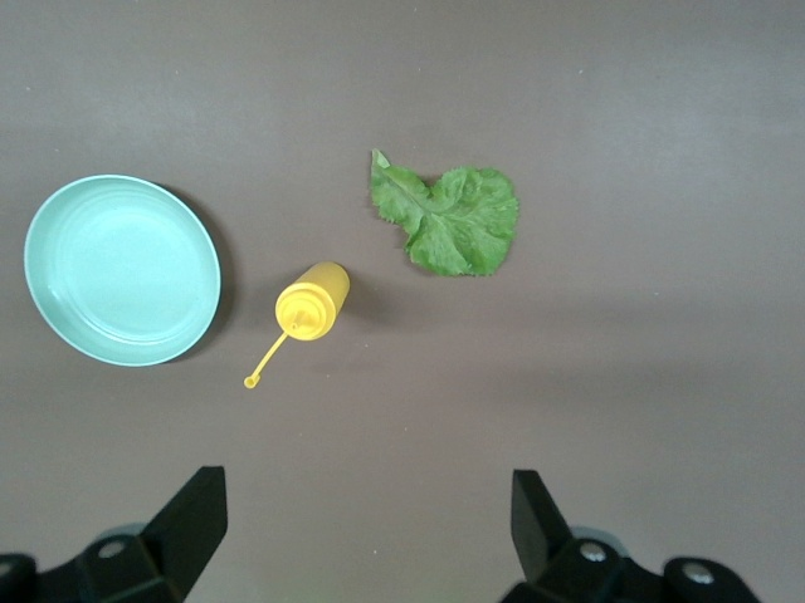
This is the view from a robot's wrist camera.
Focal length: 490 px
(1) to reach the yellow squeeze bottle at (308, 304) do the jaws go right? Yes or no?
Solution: no
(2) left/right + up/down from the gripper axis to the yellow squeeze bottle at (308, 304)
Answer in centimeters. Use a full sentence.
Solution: To line the gripper up with the yellow squeeze bottle at (308, 304) in its own frame, it should move 6.1 cm left and 3.4 cm up.
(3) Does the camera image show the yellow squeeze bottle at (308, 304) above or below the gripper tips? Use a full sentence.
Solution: In the camera image, the yellow squeeze bottle at (308, 304) is above the gripper tips.
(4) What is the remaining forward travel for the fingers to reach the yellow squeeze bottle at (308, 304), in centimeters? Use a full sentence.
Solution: Projected onto the approach axis, the distance from the fingertips to the yellow squeeze bottle at (308, 304) comes to 21.4 cm.
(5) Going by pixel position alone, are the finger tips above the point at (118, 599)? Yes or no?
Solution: Yes.
